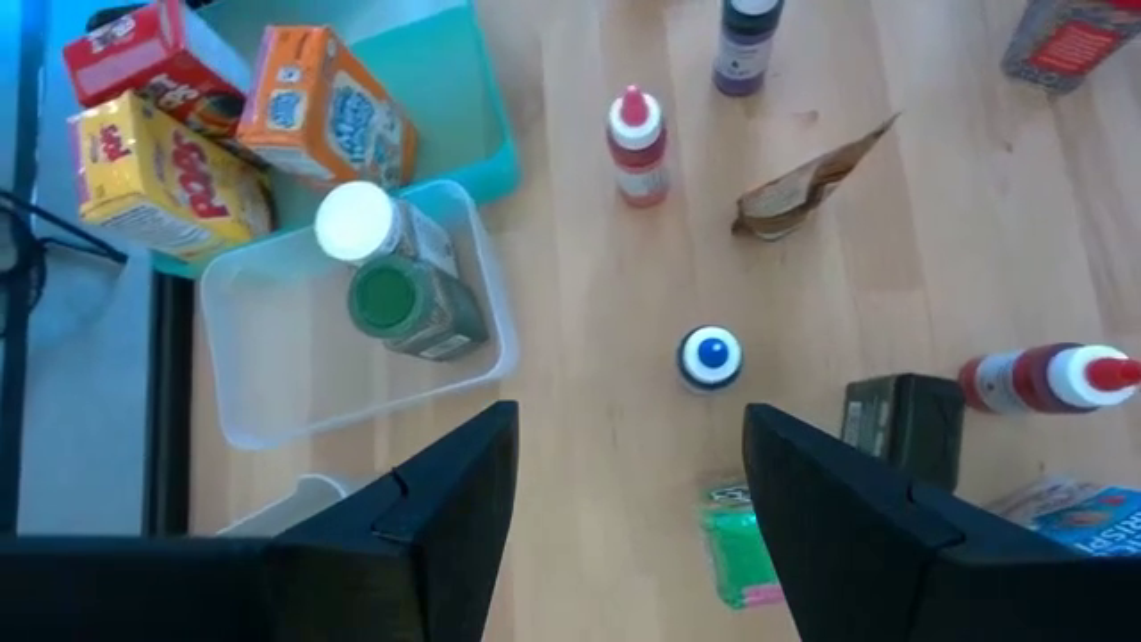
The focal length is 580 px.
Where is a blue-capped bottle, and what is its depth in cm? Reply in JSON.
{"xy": [710, 357], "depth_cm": 28.1}
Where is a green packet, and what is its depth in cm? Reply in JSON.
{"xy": [735, 546], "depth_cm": 24.5}
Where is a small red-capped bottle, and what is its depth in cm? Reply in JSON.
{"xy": [635, 127], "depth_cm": 30.8}
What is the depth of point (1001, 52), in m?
0.378
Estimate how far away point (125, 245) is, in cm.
146.8
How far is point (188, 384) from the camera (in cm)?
43.1
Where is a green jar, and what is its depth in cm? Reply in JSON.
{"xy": [414, 309], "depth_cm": 30.0}
